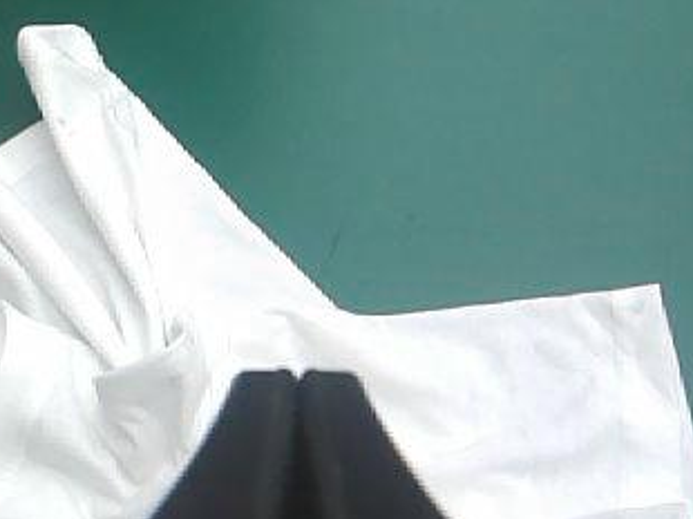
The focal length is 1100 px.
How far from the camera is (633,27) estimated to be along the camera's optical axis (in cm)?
55.8

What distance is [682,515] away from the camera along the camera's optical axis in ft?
1.437

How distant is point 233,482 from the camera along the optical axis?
94mm

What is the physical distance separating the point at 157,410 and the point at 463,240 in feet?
0.512

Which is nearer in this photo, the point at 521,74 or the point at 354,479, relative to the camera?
the point at 354,479

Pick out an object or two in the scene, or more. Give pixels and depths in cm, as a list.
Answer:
- sleeve [577,435]: 46.1 cm

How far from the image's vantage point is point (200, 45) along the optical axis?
0.570m

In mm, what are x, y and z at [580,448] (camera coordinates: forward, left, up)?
(459, -93, -75)

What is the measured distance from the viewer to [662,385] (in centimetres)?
46.9

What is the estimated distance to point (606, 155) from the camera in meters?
0.523

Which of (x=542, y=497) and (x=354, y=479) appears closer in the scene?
(x=354, y=479)

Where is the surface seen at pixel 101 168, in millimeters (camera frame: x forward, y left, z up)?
(534, 120, 44)

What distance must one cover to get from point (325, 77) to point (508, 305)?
153 mm

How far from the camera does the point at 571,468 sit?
0.455 meters

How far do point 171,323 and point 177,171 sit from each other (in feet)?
0.270

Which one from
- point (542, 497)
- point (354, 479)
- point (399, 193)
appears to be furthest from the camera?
point (399, 193)

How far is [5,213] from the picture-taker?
51.9 centimetres

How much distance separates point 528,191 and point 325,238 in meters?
0.097
